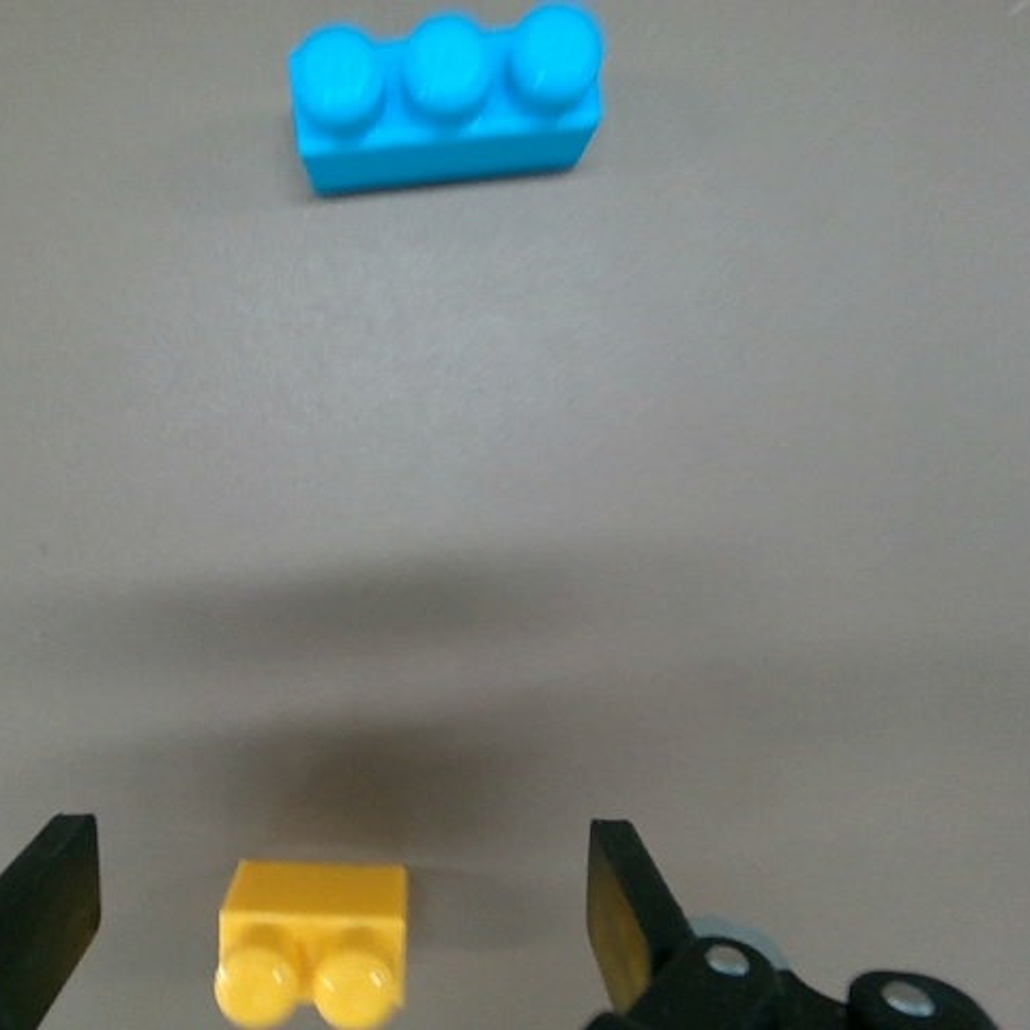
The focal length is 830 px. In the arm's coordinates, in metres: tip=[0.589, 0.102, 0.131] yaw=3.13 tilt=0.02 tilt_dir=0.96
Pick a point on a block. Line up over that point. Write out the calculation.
Block: at (458, 101)
Going straight down, the gripper lands at: (375, 656)
Error right in the image: about 0.029 m
Error up in the image: about 0.175 m
Image right, in the arm's axes = (cos(yaw), sin(yaw)) = (cos(3.13), sin(3.13)) = (-1.000, 0.012)
Image up, in the arm's axes = (-sin(yaw), cos(yaw)) = (-0.012, -1.000)
Move = error right * image right + error up * image up = 0.029 * (-1.000, 0.012) + 0.175 * (-0.012, -1.000) = (-0.031, -0.175) m
Target = tip + move = (0.589, 0.102) + (-0.031, -0.175) = (0.558, -0.073) m
Length of the move = sqrt((-0.031)^2 + (-0.175)^2) = 0.178 m
Lined up before the move (within 0.02 m)? 0.178 >= 0.02, so no
